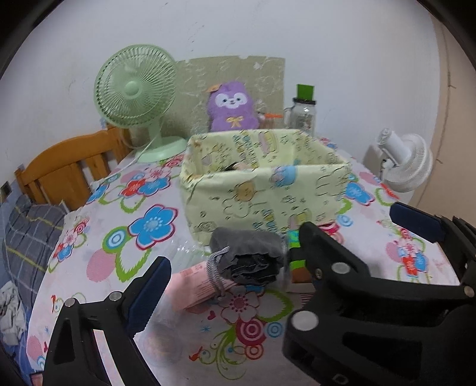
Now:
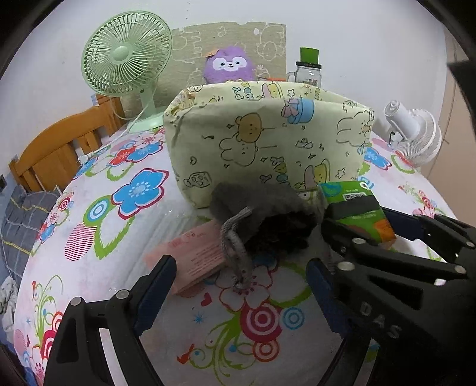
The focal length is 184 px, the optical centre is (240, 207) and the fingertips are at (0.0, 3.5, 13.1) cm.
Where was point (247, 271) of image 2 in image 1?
[241, 295]
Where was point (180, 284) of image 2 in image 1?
[188, 302]
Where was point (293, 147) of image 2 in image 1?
[279, 202]
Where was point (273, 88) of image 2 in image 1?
[269, 135]
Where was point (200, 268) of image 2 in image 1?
[204, 292]
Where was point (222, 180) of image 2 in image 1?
[220, 226]
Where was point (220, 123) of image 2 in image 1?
[223, 188]
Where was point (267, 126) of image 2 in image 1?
[259, 189]
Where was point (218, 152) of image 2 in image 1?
[222, 208]
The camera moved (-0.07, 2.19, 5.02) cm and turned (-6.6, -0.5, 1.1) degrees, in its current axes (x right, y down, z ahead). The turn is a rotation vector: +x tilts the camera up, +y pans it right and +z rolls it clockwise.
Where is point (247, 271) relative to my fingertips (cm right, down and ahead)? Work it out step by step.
Same point in image 1: (241, 295)
Lens distortion: small
With the camera's turn undone = (241, 295) rotated by (6.6, 0.5, -1.1) degrees = (244, 270)
Shift in x = 244 - 247 = -3 px, too small to triangulate
Estimated depth: about 12.3 cm
Right of the camera: about 0.5 cm
Down from the camera: about 4.5 cm
Offset = (right, down, depth) - fingertips = (0.5, 4.5, 12.3) - (0.0, 3.5, 13.1) = (0.5, 1.0, -0.8) cm
Would the fingertips close on that exact spot? yes
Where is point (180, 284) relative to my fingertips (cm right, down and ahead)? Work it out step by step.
Same point in image 1: (188, 302)
Lens distortion: too large to triangulate
Estimated depth: about 11.2 cm
Right of the camera: about -4.1 cm
Down from the camera: about 5.3 cm
Offset = (right, down, depth) - fingertips = (-4.1, 5.3, 11.2) - (0.0, 3.5, 13.1) = (-4.1, 1.8, -1.9) cm
Would the fingertips close on that exact spot? maybe
